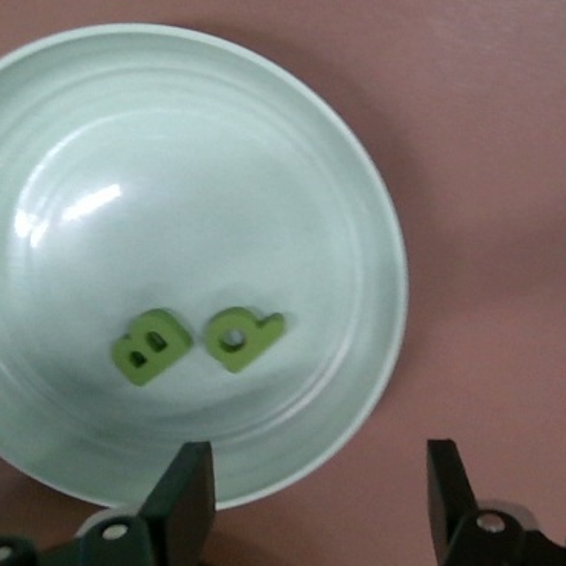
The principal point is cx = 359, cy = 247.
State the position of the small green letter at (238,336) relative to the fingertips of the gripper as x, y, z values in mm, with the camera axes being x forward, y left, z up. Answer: (93, 41, 21)
